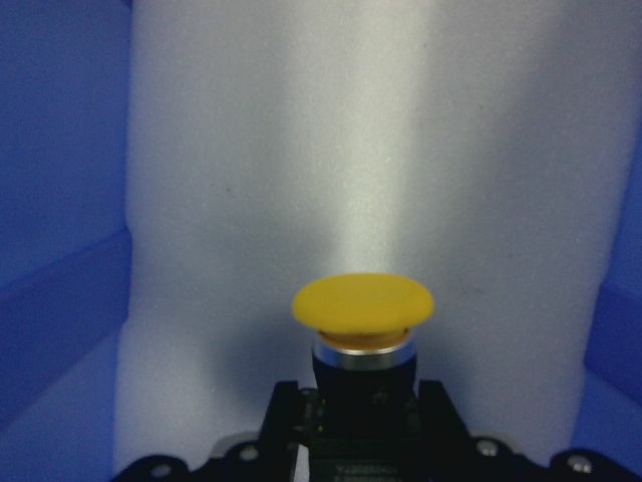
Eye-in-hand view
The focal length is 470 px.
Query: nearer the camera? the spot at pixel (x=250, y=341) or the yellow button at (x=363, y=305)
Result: the yellow button at (x=363, y=305)
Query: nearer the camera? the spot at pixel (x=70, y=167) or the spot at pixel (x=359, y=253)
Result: the spot at pixel (x=70, y=167)
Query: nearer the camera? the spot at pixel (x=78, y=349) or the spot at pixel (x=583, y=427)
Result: the spot at pixel (x=78, y=349)
